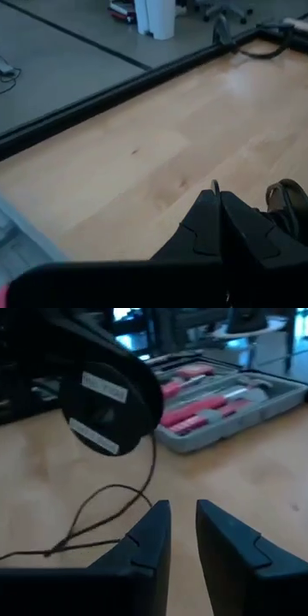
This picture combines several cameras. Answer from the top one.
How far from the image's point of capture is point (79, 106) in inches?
14.16

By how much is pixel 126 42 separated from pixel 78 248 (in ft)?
9.020

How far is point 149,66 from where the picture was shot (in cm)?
230.5

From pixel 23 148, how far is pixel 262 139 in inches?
10.72

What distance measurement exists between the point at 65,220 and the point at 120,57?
237.9 cm

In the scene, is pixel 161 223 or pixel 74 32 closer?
pixel 161 223

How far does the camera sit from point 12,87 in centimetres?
211.6

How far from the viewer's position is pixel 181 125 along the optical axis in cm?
34.9

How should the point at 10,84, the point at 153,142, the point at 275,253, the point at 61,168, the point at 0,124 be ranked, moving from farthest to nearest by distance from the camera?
the point at 10,84, the point at 0,124, the point at 153,142, the point at 61,168, the point at 275,253

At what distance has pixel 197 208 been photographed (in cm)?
8.7

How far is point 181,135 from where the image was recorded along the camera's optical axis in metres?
0.332

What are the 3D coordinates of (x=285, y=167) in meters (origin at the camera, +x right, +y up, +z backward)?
(0.142, -0.014, -0.282)

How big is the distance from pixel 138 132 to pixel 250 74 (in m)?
0.230

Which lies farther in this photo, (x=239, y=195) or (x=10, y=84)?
(x=10, y=84)

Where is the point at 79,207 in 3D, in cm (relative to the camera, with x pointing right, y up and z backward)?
(-6.7, -4.9, -26.4)

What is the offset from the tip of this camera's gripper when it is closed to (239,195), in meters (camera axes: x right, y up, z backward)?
(0.057, -0.020, -0.153)

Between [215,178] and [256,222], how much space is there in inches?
8.16

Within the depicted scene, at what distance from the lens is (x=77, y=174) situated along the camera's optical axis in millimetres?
296

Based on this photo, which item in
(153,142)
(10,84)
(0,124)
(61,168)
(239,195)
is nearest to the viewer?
(239,195)

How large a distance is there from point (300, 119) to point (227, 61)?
194mm

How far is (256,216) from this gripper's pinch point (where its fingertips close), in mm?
29

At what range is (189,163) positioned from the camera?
29.6 centimetres

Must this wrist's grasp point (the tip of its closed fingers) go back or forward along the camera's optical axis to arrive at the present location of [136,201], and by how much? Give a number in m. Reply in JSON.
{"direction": "forward", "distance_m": 0.157}

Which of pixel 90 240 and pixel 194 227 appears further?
pixel 90 240

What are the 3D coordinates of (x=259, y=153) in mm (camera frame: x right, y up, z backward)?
(120, 0, -301)

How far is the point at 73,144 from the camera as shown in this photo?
0.333 m

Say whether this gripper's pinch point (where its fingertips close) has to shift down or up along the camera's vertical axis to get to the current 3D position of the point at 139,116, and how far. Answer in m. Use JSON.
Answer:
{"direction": "up", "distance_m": 0.068}
